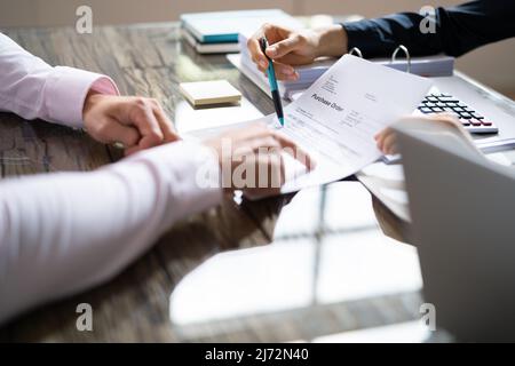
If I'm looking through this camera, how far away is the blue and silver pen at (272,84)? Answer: In camera coordinates, the blue and silver pen at (272,84) has a depth of 5.1 feet.
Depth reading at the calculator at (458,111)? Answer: Seen from the camera, the calculator at (458,111) lies at a depth of 5.0 feet.
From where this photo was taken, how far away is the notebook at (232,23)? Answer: The notebook at (232,23) has a depth from the camera of 6.5 feet.
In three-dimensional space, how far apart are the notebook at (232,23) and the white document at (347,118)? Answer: distance from the notebook at (232,23) to the white document at (347,118) is roughly 2.1 feet
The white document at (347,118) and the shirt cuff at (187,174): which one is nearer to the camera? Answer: When the white document at (347,118) and the shirt cuff at (187,174) are compared by distance to the camera, the closer is the shirt cuff.
